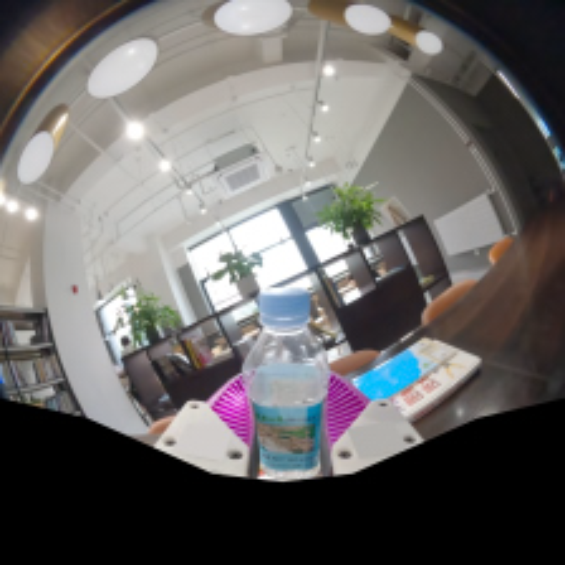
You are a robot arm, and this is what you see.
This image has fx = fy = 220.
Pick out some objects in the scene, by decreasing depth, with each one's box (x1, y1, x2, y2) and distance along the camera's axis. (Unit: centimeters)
1. white ceiling air conditioner: [217, 146, 270, 197]; 311.1 cm
2. green potted plant: [209, 250, 262, 298]; 178.6 cm
3. green potted plant: [318, 184, 383, 245]; 159.6 cm
4. green potted plant: [114, 290, 182, 346]; 157.4 cm
5. orange chair: [421, 280, 477, 325]; 73.3 cm
6. orange chair: [149, 351, 378, 434]; 72.0 cm

